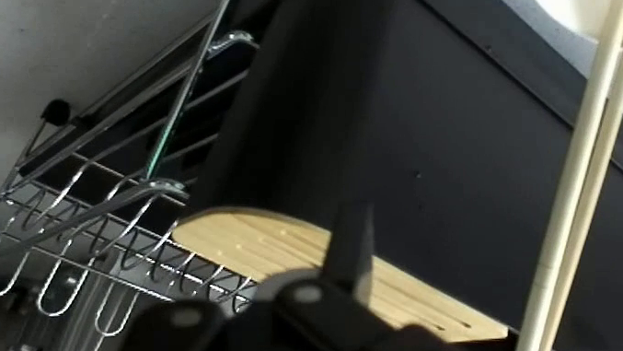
closer to camera (the black caddy seen at [465, 138] vs the point at [64, 15]): The black caddy seen at [465, 138]
closer to camera (the point at [102, 144] vs the point at [284, 260]): The point at [284, 260]
closer to camera (the point at [400, 191] vs the point at [195, 311]): The point at [195, 311]
